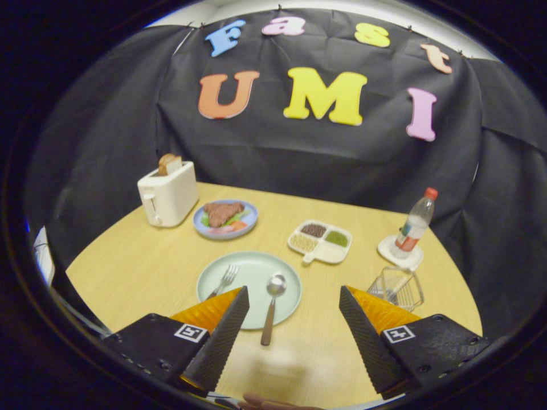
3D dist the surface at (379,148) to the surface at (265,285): 76.2 centimetres.
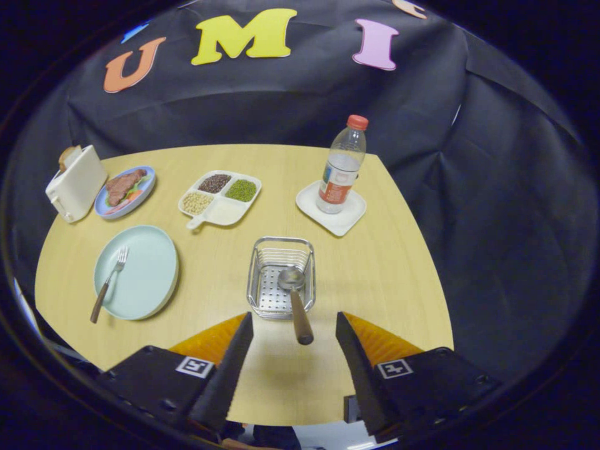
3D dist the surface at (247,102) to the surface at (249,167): 32.4 centimetres.
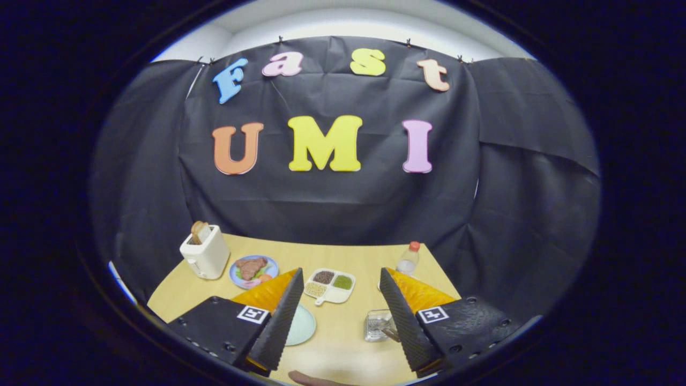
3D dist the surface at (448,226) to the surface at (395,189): 43.5 centimetres.
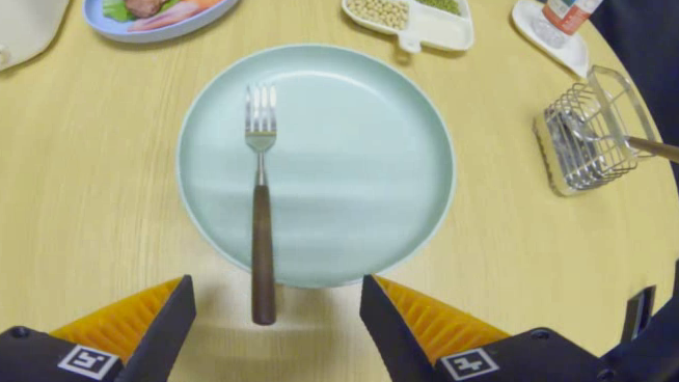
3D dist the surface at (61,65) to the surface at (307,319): 37.5 centimetres.
